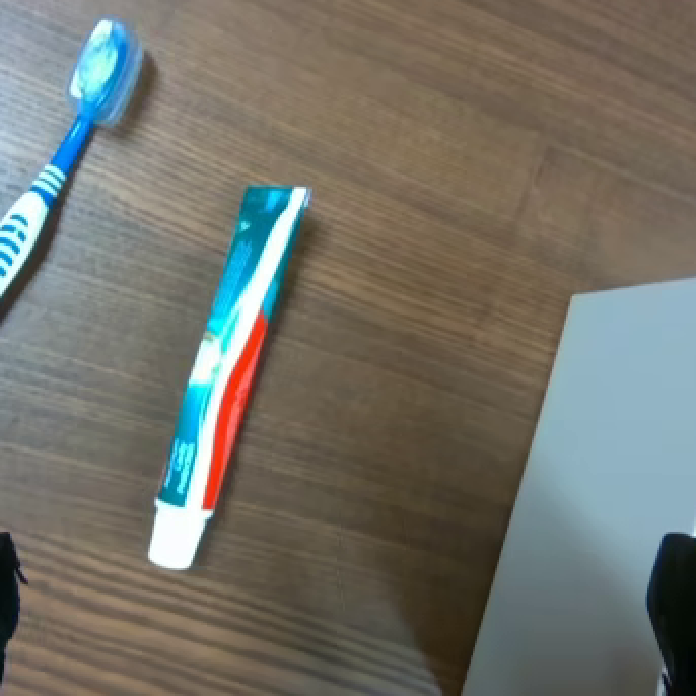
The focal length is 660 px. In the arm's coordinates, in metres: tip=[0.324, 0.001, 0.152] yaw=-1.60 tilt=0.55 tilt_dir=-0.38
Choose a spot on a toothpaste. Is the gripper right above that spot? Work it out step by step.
Toothpaste: pixel (218, 392)
Going straight down, the gripper lands at: (248, 442)
Gap right in the picture ≈ -0.013 m
Gap up in the picture ≈ 0.021 m
Picture right, in the arm's axes = (cos(yaw), sin(yaw)) = (cos(-1.60), sin(-1.60)) = (-0.029, -1.000)
Picture up, in the arm's axes = (-sin(yaw), cos(yaw)) = (1.000, -0.029)
Move = gap right × picture right + gap up × picture up = -0.013 × (-0.029, -1.000) + 0.021 × (1.000, -0.029) = (0.021, 0.012) m
Goal = tip + move = (0.324, 0.001) + (0.021, 0.012) = (0.345, 0.013) m
Distance to move = √(0.021² + 0.012²) = 0.024 m
Lined up (within 0.02 m)? 0.024 ≥ 0.02, so no
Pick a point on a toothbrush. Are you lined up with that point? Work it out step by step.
Toothbrush: pixel (108, 63)
Going straight down, the gripper lands at: (248, 442)
Gap right in the picture ≈ -0.053 m
Gap up in the picture ≈ 0.134 m
Picture right, in the arm's axes = (cos(yaw), sin(yaw)) = (cos(-1.60), sin(-1.60)) = (-0.029, -1.000)
Picture up, in the arm's axes = (-sin(yaw), cos(yaw)) = (1.000, -0.029)
Move = gap right × picture right + gap up × picture up = -0.053 × (-0.029, -1.000) + 0.134 × (1.000, -0.029) = (0.136, 0.049) m
Goal = tip + move = (0.324, 0.001) + (0.136, 0.049) = (0.460, 0.050) m
Distance to move = √(0.136² + 0.049²) = 0.145 m
Lined up (within 0.02 m)? 0.145 ≥ 0.02, so no
